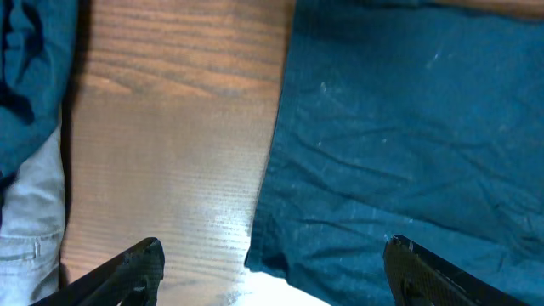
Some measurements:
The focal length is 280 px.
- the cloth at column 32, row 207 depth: 23.8 cm.
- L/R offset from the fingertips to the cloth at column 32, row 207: 21.1 cm to the left.
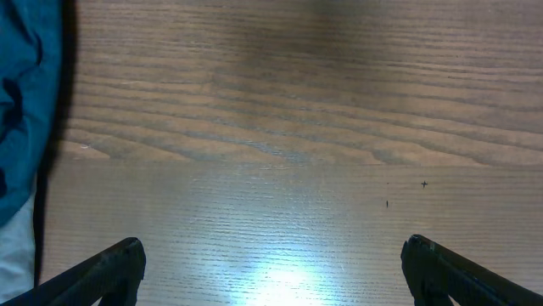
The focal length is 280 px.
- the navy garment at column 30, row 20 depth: 22.1 cm.
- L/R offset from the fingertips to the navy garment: 19.6 cm to the left.
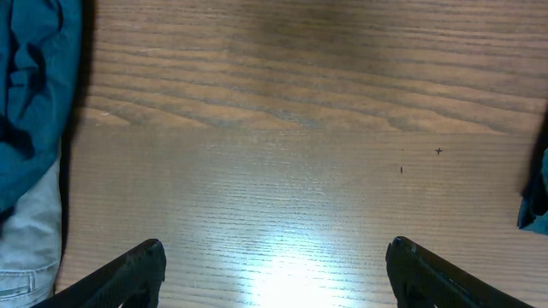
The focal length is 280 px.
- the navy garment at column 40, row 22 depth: 22.6 cm.
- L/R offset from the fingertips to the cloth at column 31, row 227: 21.5 cm to the left.
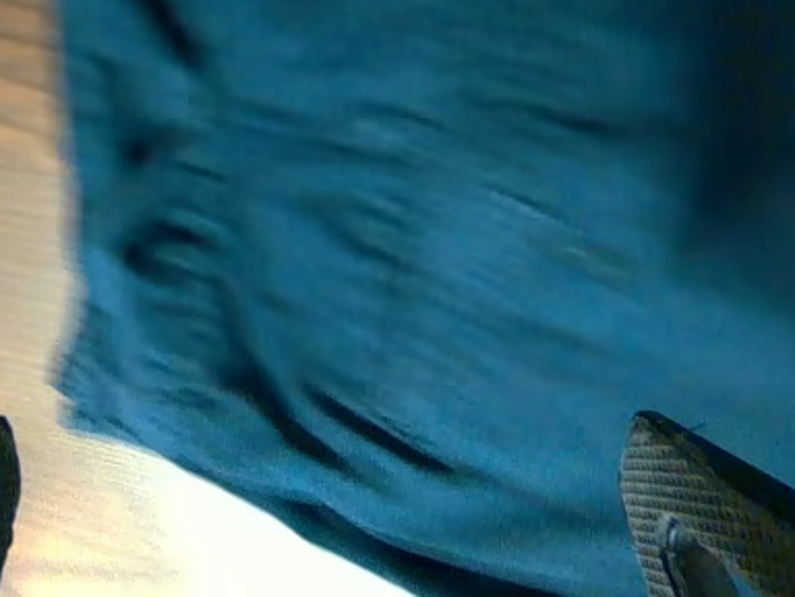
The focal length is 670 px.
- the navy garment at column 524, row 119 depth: 17.5 cm.
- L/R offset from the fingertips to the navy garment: 5.4 cm to the right.
